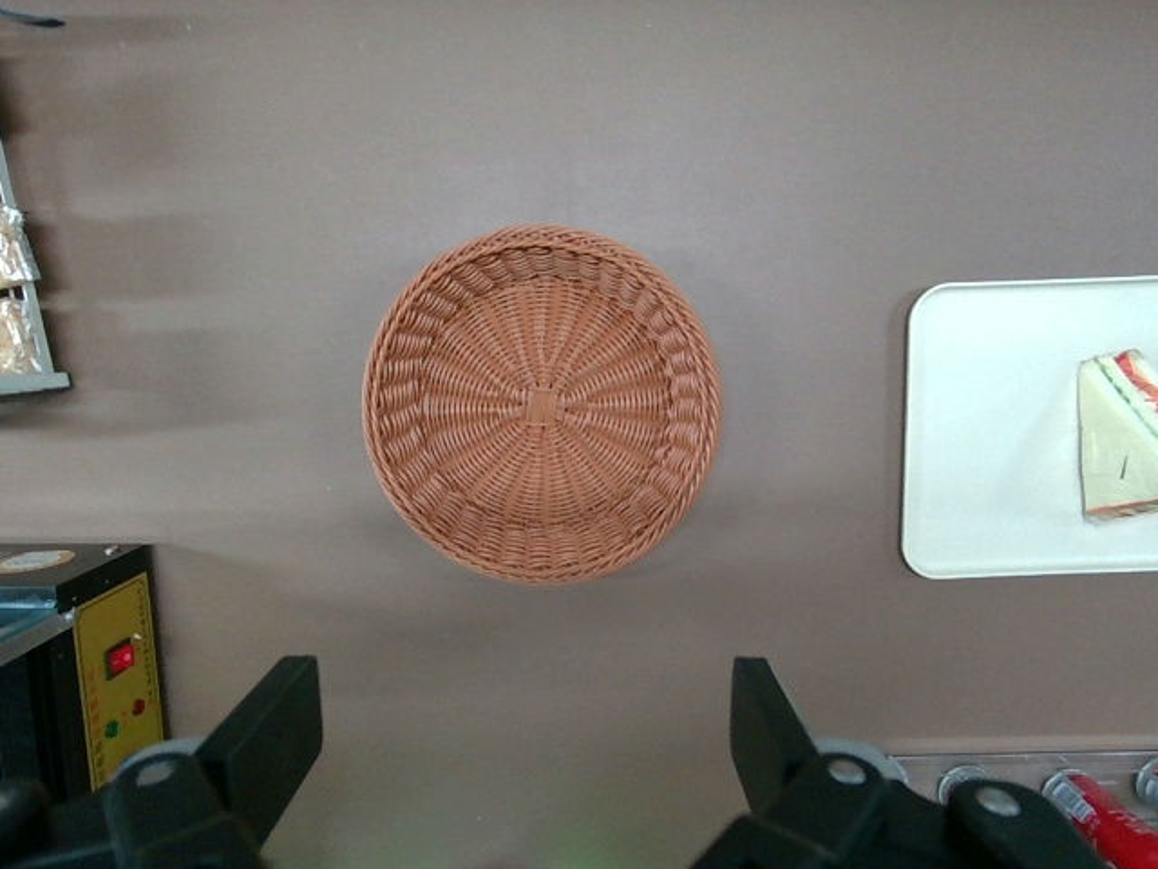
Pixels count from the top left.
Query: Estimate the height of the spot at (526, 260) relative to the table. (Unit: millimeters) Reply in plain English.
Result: It's 25 mm up.
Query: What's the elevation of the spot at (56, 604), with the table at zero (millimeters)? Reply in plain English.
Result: It's 114 mm up.
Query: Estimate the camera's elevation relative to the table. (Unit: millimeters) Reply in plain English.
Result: The camera is at 621 mm.
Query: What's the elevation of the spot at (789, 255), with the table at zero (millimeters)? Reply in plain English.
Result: It's 0 mm up.
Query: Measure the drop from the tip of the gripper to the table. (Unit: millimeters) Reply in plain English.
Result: The drop is 467 mm.
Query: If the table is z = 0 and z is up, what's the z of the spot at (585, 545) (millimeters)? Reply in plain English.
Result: It's 29 mm up.
